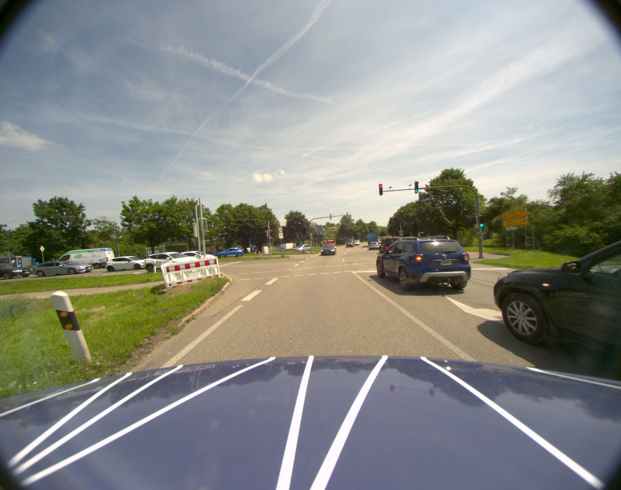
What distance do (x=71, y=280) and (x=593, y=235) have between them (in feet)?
127

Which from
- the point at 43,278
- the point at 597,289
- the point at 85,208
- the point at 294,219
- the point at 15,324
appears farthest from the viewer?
the point at 294,219

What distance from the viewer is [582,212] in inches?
676

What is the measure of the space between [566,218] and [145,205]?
2311 inches

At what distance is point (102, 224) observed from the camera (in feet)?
254

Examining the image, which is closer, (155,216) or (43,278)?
(43,278)

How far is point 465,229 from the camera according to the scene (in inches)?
1611

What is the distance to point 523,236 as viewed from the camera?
22.3 metres

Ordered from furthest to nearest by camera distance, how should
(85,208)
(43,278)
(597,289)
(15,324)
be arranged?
(85,208) > (43,278) > (15,324) > (597,289)

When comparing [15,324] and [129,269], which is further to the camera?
[129,269]

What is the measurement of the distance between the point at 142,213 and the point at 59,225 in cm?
1067

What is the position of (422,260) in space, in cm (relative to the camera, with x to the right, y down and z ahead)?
(309, 37, 609)

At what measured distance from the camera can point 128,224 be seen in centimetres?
3843

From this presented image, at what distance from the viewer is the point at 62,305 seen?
956 cm

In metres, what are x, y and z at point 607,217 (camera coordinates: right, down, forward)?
(20.79, -2.12, 15.30)

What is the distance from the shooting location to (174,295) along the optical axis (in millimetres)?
8375

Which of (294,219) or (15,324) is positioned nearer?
(15,324)

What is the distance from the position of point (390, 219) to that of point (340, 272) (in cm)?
4552

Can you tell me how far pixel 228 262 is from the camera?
24179 millimetres

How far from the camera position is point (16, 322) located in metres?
7.33

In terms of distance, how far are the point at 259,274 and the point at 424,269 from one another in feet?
32.1

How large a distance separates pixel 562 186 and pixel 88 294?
36.5 m

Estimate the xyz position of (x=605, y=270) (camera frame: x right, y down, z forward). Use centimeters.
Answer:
(312, 25, 232)
